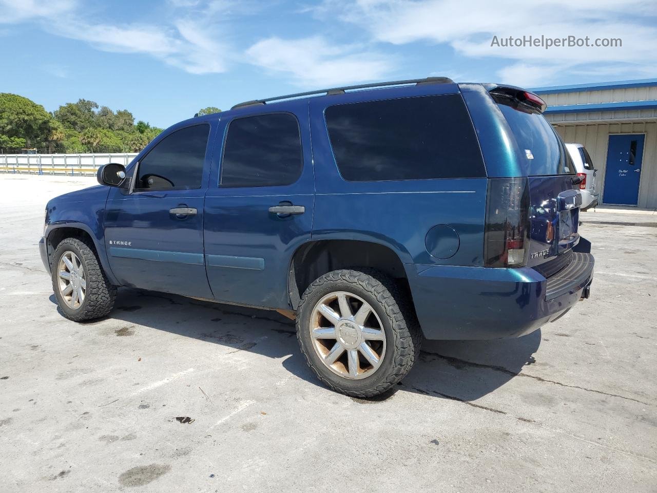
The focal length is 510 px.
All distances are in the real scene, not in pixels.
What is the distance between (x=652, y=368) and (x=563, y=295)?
52.4 inches

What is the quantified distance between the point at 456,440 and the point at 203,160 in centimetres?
272

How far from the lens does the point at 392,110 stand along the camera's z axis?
3182 millimetres

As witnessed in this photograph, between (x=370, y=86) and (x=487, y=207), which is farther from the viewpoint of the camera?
(x=370, y=86)

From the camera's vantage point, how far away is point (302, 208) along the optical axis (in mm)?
3361

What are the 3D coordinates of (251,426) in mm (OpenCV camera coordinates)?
(-447, 1040, 2941)

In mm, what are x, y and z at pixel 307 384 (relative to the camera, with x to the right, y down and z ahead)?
(-143, 953, 3506)

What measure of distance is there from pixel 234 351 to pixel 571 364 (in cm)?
260

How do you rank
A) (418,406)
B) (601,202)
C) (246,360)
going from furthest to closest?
(601,202), (246,360), (418,406)

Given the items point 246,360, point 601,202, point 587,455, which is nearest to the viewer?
point 587,455

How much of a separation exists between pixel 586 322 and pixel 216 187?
363cm

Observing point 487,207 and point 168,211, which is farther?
point 168,211

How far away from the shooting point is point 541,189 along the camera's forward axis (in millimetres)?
2855

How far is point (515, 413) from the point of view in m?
3.05

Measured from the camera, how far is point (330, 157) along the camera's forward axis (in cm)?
336

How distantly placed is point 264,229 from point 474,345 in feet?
6.66

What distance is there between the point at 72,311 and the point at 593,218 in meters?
13.8

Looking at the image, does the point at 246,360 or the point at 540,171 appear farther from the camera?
the point at 246,360

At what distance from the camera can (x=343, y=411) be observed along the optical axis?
10.2 ft

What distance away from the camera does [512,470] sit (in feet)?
8.14

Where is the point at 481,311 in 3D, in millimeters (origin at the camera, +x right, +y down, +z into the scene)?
(845, 358, 2805)

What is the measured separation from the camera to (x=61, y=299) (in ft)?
16.5

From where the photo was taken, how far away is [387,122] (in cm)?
318
